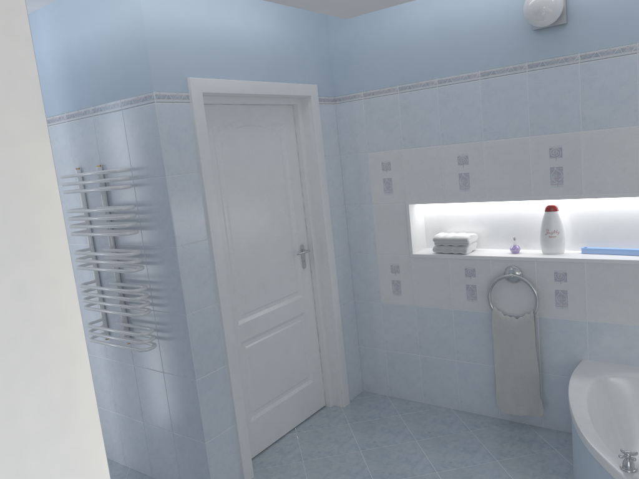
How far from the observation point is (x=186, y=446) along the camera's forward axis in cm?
286

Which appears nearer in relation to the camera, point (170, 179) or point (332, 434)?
point (170, 179)

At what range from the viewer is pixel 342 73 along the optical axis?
3556mm

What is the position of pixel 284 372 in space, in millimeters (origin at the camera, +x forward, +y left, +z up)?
(3424, 214, -820)

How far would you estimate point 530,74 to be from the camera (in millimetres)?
2886

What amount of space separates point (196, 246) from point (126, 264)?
338 millimetres

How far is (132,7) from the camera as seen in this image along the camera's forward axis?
2.48m

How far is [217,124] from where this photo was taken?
2.95 meters

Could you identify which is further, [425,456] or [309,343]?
[309,343]

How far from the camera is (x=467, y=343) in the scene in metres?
3.39

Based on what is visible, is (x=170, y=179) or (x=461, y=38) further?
(x=461, y=38)

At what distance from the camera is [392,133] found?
11.2 feet

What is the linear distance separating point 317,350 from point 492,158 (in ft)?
5.43

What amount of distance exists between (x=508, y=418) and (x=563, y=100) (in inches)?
73.0

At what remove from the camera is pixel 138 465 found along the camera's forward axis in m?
3.18

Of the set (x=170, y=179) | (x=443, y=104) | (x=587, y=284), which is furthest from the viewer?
(x=443, y=104)

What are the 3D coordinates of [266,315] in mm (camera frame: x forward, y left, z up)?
(3278, 312, -453)

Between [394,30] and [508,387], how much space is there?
2.20 m

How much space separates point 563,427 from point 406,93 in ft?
6.99

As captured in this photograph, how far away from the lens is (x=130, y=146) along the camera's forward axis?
8.77 ft

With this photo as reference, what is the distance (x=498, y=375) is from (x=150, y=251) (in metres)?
2.08

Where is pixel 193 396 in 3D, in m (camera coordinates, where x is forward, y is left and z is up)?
(2.75, 0.63, -0.78)

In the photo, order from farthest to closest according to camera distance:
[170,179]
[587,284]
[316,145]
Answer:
[316,145]
[587,284]
[170,179]
